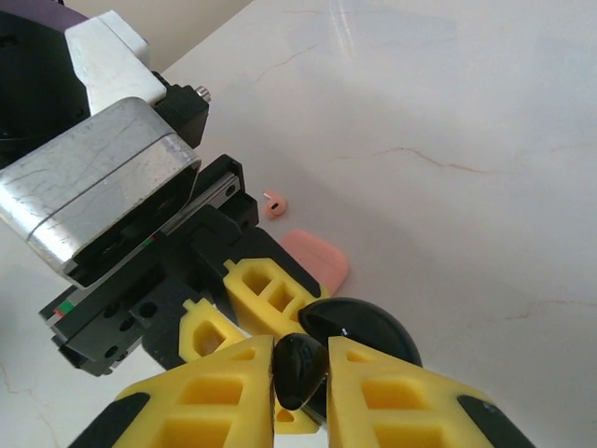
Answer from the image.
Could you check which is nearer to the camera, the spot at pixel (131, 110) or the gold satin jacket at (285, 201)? Not in this picture.
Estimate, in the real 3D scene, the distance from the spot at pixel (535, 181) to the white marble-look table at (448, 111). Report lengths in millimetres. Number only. 97
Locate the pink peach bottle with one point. Not found.
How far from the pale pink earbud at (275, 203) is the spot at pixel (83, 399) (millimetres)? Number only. 219
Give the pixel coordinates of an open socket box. Not visible.
